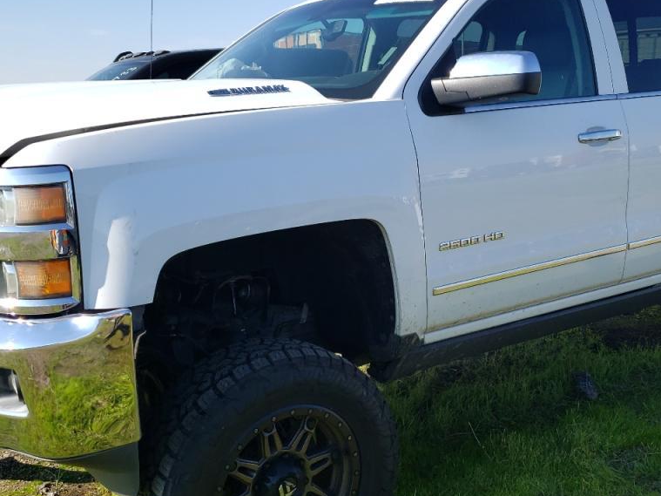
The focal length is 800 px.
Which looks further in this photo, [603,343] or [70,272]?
[603,343]

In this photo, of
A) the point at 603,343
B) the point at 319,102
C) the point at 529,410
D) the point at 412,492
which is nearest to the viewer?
the point at 319,102

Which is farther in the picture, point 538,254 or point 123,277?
point 538,254

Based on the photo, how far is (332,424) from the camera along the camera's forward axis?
2.63 metres

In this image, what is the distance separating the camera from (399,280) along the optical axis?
2.82 metres

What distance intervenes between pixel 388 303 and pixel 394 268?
0.15 meters

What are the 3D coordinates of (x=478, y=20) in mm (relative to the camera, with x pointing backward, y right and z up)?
(-3239, 612, 939)

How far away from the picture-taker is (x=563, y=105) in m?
3.26

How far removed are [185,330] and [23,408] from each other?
675 millimetres

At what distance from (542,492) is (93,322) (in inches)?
76.5

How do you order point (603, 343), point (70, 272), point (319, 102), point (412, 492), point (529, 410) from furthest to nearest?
point (603, 343), point (529, 410), point (412, 492), point (319, 102), point (70, 272)

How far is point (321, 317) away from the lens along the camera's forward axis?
319cm

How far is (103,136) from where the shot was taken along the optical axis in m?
2.25

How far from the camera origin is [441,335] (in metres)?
3.05

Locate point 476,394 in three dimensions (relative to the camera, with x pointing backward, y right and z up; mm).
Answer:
(-4218, 785, -783)

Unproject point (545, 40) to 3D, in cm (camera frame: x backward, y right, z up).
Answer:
(-345, 95, 92)

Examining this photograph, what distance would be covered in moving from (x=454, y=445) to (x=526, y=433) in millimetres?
365

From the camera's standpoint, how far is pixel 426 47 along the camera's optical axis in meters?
2.97

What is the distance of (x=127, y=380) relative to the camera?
224 cm

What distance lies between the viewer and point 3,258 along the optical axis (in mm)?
2217

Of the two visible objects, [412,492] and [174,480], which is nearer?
[174,480]

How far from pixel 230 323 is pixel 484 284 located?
0.98 metres

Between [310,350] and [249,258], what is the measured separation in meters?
0.41
